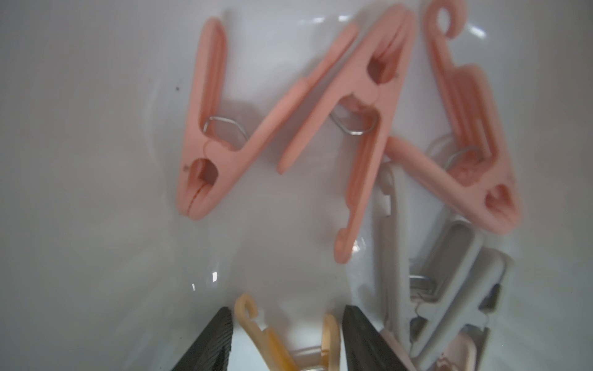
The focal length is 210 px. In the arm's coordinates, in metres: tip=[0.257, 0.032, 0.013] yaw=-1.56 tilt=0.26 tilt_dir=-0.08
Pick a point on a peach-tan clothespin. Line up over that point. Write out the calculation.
Peach-tan clothespin: at (256, 328)
Spot straight below the gripper: (288, 312)
Error right in the picture ≈ -0.014 m
Error up in the picture ≈ -0.002 m
Picture right, in the arm's axes = (cos(yaw), sin(yaw)) = (cos(-1.56), sin(-1.56)) = (0.011, -1.000)
Picture up, in the arm's axes = (-sin(yaw), cos(yaw)) = (1.000, 0.011)
Move = error right × picture right + error up × picture up = -0.014 × (0.011, -1.000) + (-0.002) × (1.000, 0.011) = (-0.002, 0.014) m
Goal = tip + move = (0.257, 0.032) + (-0.002, 0.014) = (0.255, 0.046) m
Length of the move = √((-0.002)² + 0.014²) = 0.014 m
Lined up already (within 0.02 m)? 0.014 < 0.02, so yes
